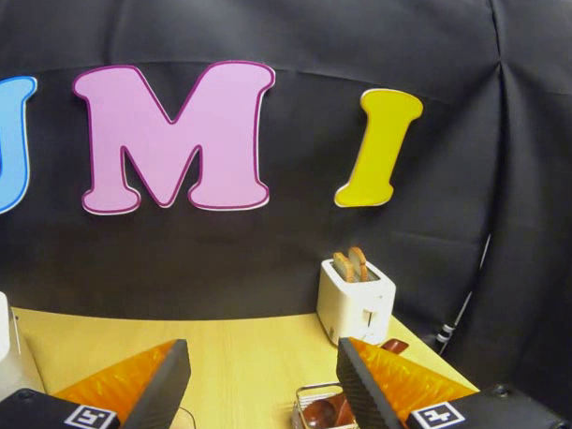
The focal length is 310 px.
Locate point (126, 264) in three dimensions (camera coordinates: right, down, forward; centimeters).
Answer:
(-32.8, 11.9, 55.3)

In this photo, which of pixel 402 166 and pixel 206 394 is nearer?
pixel 206 394

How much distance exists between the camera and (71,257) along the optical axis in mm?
507

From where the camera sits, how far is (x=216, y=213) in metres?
0.56

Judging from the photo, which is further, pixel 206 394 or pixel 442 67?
pixel 442 67

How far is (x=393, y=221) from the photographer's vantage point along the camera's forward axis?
2.356 feet

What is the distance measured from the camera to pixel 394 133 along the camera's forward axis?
61.5 cm

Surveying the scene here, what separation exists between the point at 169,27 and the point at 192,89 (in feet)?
0.48

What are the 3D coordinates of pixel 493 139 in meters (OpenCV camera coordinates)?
(0.566, -0.227, 0.645)

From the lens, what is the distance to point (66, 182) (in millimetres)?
440

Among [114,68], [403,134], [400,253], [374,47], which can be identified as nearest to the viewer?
[114,68]

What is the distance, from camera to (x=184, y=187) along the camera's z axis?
1.697ft

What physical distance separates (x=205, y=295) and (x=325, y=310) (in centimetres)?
27.8

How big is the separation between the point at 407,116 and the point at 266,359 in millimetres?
661

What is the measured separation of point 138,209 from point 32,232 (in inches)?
10.05

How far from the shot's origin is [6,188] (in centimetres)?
38.8

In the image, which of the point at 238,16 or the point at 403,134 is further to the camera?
the point at 403,134

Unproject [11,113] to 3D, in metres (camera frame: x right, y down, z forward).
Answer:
(-0.492, -0.215, 0.343)

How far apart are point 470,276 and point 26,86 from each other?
1149 mm

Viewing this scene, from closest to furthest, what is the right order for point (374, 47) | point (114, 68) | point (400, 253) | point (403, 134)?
point (114, 68) < point (374, 47) < point (403, 134) < point (400, 253)

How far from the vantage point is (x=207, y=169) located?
51.3 centimetres

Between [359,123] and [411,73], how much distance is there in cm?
20.0

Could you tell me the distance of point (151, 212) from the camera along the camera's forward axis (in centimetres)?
52.0
